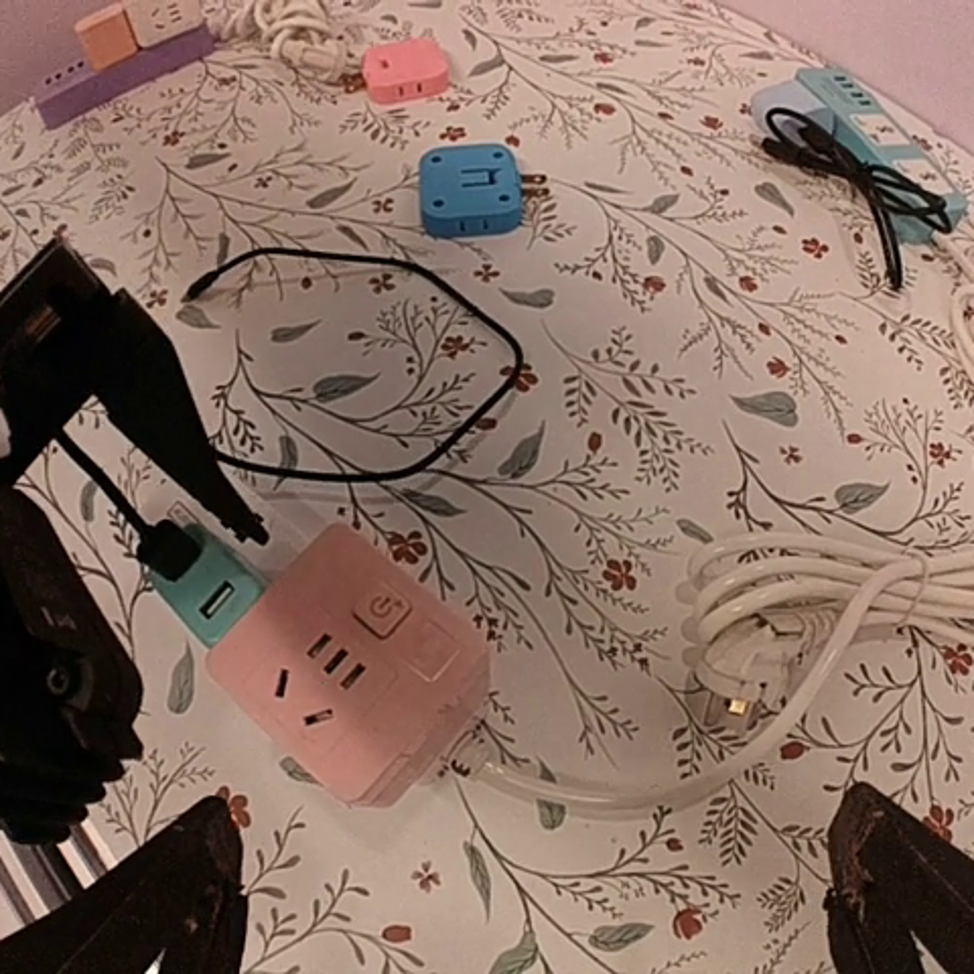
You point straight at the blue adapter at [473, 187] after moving 2.9cm to the left and 8.5cm up.
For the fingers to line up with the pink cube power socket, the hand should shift 4.6cm to the left.
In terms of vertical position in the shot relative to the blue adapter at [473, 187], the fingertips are further down.
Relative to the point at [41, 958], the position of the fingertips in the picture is higher.
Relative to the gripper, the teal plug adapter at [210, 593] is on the left.
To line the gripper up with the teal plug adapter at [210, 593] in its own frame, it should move 9.6cm to the left and 2.4cm down.
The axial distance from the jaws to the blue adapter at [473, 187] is 33.0cm.
